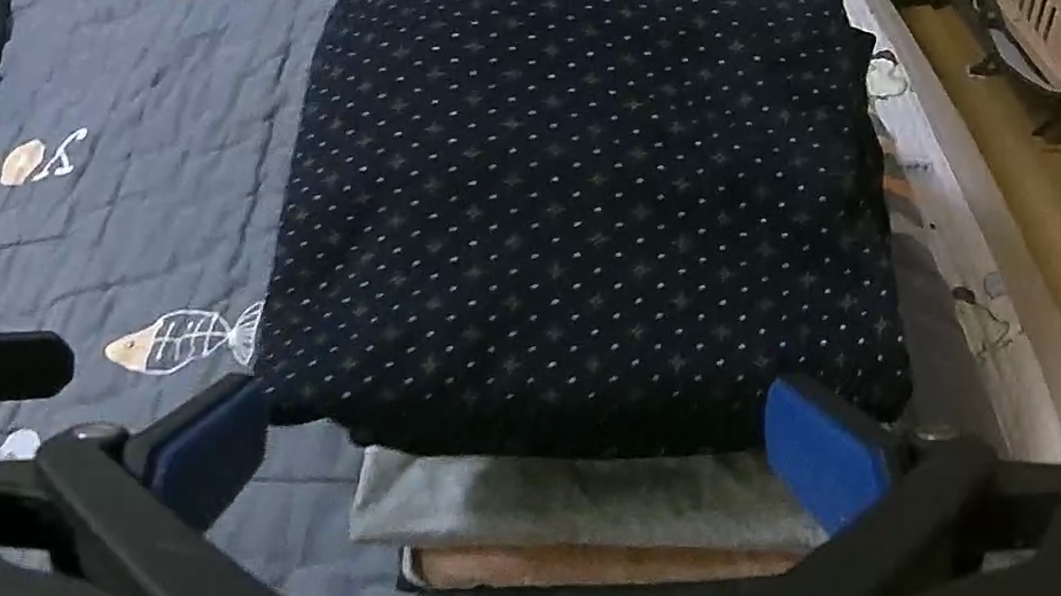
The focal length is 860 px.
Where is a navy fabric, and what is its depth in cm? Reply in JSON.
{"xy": [587, 191], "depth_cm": 28.6}
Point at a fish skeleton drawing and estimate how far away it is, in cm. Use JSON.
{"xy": [180, 336], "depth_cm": 54.0}
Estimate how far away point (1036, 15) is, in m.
1.058
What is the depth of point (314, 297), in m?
0.299
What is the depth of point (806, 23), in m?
0.310
